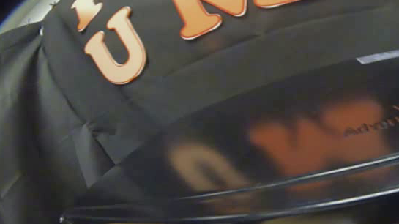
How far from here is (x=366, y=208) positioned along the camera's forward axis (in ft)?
0.154

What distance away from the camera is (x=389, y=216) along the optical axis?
4.4cm

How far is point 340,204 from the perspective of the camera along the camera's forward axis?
51 millimetres

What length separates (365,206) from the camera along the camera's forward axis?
0.047 metres

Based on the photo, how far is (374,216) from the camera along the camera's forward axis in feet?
0.153

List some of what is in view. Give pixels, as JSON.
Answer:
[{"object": "black toaster oven", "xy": [340, 126]}]

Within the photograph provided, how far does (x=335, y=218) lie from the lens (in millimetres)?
54
